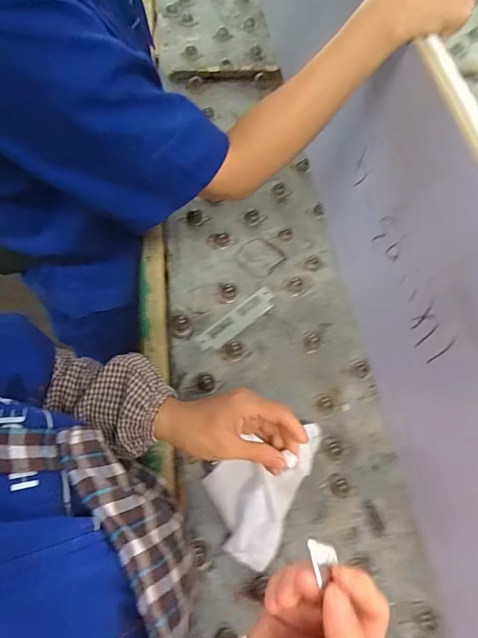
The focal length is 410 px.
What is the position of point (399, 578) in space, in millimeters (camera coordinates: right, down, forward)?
(192, 312, 495)

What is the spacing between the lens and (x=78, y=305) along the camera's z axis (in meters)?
0.69

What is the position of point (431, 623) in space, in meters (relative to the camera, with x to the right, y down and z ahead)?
(0.216, 0.341, 0.463)

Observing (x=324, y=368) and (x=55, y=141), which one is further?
(x=324, y=368)

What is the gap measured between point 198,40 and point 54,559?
41.67 inches

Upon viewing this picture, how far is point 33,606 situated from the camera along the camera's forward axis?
0.22m

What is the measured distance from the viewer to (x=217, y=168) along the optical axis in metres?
0.44

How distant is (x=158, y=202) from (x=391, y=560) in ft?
1.65

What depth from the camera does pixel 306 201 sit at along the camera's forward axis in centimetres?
74.7

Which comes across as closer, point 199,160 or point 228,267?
point 199,160

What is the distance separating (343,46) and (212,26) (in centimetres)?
72.2

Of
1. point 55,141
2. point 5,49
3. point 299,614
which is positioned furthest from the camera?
point 55,141

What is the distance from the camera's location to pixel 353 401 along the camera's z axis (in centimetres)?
59.0

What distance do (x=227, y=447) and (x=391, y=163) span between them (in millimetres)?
410

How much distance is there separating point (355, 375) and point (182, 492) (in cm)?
29.1

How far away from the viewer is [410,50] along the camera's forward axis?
426 mm

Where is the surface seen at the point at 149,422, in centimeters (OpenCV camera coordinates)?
(-8.3, 9.6, 38.4)

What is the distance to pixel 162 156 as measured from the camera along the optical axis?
0.40 m

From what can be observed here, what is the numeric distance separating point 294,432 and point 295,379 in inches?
8.95

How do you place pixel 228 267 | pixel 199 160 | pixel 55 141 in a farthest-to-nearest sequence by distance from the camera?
pixel 228 267
pixel 199 160
pixel 55 141

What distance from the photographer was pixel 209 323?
0.63 meters

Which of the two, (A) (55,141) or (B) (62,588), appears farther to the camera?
(A) (55,141)

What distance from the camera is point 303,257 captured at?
27.27 inches
